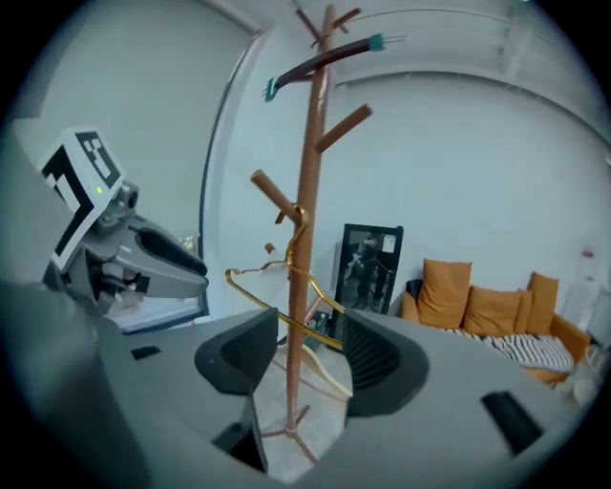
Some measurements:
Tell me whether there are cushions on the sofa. Yes, there are.
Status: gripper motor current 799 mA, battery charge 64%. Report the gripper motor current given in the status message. 799 mA
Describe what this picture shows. A fisheye view from a gripper shows a brown coat stand with hangers on it, with a sofa and cushions against a pale wall behind and another gripper at the left.
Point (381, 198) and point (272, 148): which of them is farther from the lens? point (381, 198)
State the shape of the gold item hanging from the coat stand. It is roughly triangular with a curved hook at the top.
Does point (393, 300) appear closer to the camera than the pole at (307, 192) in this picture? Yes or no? no
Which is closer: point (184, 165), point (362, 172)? point (184, 165)
